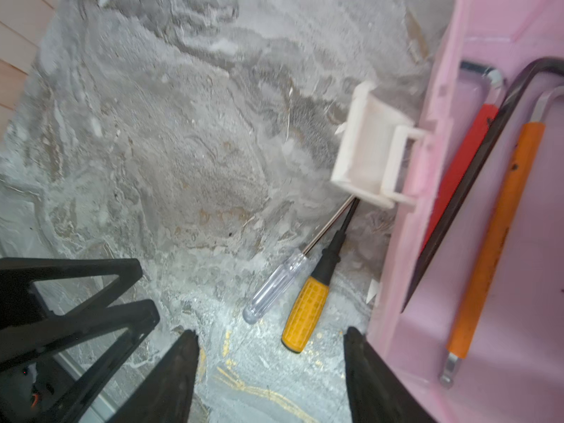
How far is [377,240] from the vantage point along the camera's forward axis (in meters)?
0.201

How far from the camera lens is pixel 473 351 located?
17.5 cm

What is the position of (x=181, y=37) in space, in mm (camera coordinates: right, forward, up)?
(-122, 273, 196)

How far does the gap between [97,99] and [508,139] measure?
43.4cm

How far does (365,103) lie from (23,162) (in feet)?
1.519

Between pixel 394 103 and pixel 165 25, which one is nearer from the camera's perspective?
pixel 394 103

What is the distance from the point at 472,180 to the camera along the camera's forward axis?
7.10 inches

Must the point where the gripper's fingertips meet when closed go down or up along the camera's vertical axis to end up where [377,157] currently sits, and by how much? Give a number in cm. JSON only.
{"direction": "up", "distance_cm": 7.9}

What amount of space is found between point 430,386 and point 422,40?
0.258m

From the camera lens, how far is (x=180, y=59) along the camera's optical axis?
0.270 m

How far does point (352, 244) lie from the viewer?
205 mm

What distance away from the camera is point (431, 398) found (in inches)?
7.10

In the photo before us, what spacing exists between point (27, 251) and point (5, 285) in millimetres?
249

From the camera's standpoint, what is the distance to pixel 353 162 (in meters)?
0.140

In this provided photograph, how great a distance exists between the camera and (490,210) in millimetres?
180

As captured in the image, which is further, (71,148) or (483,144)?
(71,148)

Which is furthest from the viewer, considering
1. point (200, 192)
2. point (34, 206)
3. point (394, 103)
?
point (34, 206)

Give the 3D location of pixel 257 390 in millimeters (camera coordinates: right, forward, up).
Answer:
(-22, 210, -148)

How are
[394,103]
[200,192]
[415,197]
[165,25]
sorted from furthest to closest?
[165,25], [200,192], [394,103], [415,197]

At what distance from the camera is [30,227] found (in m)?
0.301

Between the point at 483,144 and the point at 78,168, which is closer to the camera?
the point at 483,144

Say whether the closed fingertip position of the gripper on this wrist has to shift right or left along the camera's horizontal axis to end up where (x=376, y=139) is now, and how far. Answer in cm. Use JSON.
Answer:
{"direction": "right", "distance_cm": 6.2}

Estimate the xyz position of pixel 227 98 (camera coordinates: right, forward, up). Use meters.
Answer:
(-0.059, 0.249, 0.113)

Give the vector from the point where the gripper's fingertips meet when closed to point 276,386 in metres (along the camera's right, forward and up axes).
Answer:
(0.002, 0.111, -0.093)

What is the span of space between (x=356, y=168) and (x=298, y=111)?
114 millimetres

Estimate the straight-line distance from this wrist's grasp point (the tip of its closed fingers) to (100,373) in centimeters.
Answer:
8.8

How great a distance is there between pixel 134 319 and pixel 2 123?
51.7 centimetres
